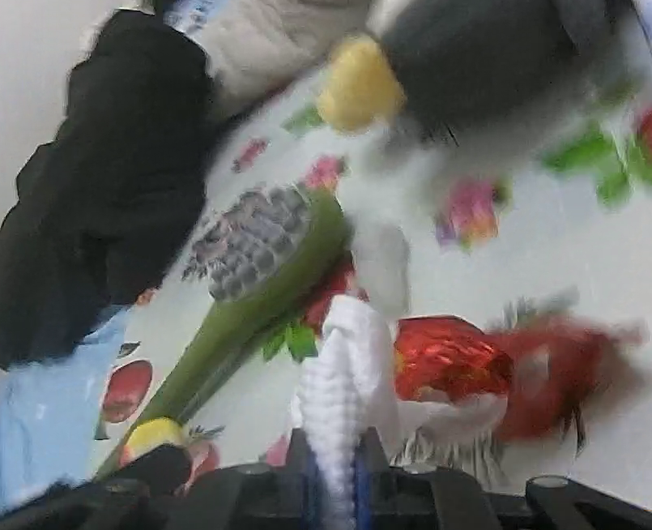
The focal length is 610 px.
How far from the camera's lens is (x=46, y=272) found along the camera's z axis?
26.83 inches

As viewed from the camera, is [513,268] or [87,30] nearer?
[513,268]

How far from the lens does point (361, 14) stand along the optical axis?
65.8cm

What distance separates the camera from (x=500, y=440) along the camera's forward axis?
0.26 m

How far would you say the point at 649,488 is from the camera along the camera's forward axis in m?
0.19

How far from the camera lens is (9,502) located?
1.953 ft

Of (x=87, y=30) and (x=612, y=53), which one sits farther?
(x=87, y=30)

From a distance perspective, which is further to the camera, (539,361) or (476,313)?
(476,313)

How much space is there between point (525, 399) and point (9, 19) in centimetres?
198.3

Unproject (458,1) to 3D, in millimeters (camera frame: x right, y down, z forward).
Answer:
(75, -152, 316)

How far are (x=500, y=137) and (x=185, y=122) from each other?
0.45 meters

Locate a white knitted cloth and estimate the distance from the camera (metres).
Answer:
[347,397], 0.147 metres

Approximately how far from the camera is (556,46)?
13.43 inches

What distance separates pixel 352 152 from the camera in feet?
1.68

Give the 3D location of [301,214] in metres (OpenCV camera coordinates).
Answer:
(-0.017, -0.036, 0.426)

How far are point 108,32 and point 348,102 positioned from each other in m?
0.47

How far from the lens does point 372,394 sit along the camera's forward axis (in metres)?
0.15

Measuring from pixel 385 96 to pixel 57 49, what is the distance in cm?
183.5
